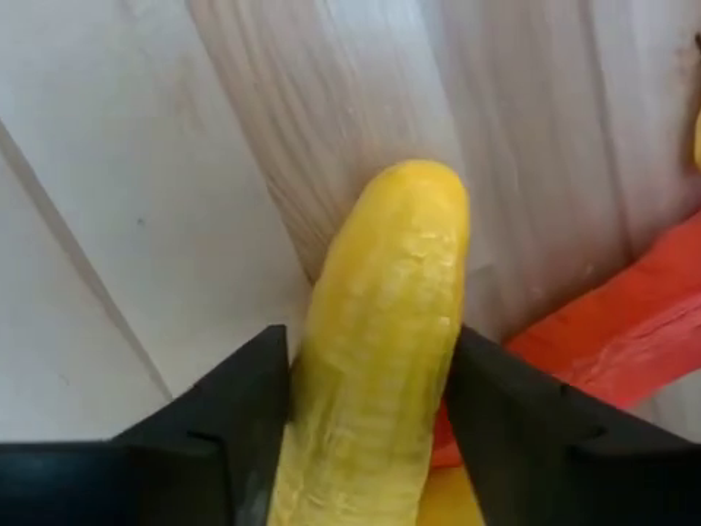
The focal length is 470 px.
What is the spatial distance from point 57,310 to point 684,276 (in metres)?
0.143

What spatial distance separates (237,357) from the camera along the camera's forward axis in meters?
0.084

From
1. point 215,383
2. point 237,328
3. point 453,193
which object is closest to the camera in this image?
point 215,383

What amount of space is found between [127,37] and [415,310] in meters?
0.078

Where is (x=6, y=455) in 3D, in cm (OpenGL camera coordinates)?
(-2.6, -1.4, -3.3)

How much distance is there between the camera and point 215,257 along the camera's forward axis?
0.353 feet

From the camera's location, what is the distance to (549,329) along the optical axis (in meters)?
0.116

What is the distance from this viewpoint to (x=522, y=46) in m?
0.104

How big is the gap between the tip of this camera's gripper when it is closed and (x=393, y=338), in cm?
2.2

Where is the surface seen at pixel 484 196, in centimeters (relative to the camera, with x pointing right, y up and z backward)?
(3.1, 1.6, -11.4)

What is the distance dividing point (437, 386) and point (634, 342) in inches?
1.89

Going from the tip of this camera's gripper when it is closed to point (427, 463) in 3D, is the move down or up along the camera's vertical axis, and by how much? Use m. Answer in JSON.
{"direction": "down", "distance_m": 0.022}

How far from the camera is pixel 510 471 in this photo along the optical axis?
75 millimetres

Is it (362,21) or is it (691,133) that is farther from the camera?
(691,133)

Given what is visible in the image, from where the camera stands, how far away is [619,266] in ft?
0.418

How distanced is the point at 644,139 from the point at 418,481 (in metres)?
0.095

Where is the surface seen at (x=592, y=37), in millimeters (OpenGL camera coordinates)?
(52, 49, -106)

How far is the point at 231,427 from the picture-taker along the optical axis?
61 millimetres

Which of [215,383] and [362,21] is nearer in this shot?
[215,383]

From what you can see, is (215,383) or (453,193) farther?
(453,193)

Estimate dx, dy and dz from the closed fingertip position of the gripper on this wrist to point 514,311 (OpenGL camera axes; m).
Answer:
(0.040, 0.006, -0.017)

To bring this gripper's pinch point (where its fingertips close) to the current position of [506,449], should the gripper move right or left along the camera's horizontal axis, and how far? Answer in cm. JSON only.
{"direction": "right", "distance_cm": 2.2}

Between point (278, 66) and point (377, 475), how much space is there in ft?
0.278

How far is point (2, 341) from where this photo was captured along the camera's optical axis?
0.105 metres

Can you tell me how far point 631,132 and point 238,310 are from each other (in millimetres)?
102

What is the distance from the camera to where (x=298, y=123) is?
0.101 meters

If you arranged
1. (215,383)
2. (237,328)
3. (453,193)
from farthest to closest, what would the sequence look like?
(237,328) → (453,193) → (215,383)
